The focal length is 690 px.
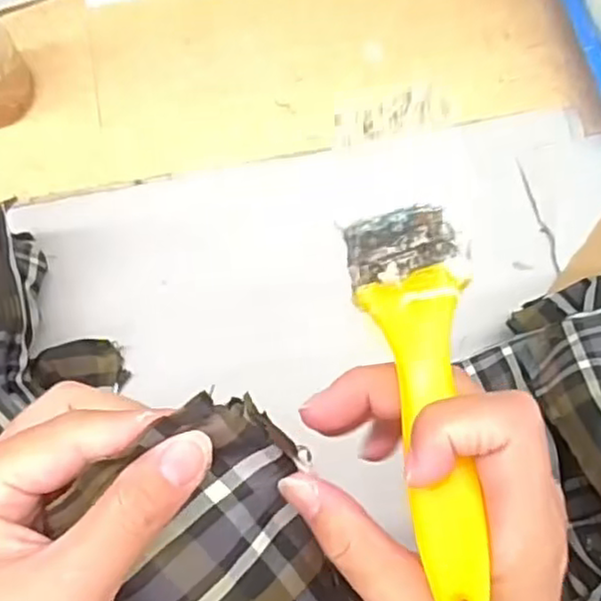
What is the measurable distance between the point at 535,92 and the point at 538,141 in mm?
47

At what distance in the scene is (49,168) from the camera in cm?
57.3

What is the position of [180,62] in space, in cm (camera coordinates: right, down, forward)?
(-9.6, -18.2, 61.0)

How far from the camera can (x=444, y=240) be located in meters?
0.21

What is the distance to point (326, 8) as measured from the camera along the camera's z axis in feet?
2.04

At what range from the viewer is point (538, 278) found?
0.51m

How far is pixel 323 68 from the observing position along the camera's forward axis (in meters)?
0.60

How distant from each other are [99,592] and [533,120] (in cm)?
49.5

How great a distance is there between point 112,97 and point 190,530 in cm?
46.4

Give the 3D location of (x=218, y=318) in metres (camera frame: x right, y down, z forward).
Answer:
(-0.059, 0.017, 0.510)

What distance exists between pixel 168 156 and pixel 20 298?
0.548ft

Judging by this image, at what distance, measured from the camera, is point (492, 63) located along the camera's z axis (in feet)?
1.95

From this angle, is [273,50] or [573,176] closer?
[573,176]

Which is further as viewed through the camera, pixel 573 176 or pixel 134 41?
pixel 134 41

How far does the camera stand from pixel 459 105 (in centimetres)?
57.6

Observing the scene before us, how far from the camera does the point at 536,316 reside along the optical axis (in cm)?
48.0

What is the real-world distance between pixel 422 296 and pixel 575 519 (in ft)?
0.83

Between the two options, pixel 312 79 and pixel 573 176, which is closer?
pixel 573 176

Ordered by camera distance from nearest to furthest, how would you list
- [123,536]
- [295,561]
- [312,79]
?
[123,536], [295,561], [312,79]

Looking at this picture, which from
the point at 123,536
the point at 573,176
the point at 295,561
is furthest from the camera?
the point at 573,176

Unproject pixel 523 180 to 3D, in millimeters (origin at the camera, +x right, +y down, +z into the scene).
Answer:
(165, -84, 544)

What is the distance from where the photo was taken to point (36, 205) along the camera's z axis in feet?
1.80

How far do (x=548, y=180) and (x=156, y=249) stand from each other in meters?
0.29
